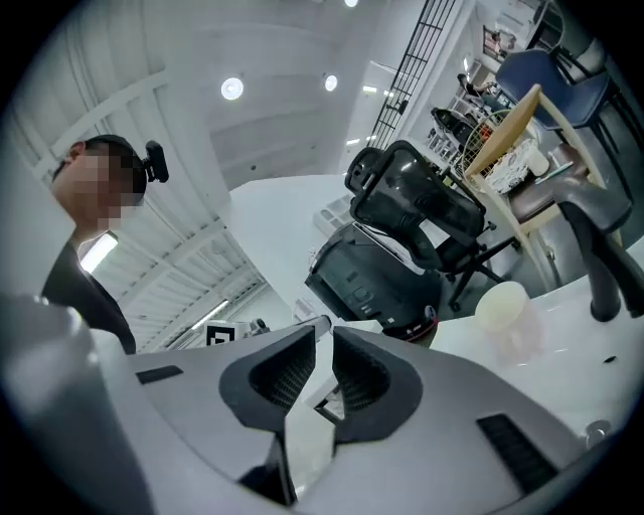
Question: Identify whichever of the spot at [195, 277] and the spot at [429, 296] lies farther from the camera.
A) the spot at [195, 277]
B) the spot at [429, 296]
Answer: A)

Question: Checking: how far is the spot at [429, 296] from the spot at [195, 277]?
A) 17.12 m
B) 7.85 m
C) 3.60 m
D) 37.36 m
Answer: C)

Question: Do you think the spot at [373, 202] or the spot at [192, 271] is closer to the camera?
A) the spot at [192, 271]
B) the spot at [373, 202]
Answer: B)

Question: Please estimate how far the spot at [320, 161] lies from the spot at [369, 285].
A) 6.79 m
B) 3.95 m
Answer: A)

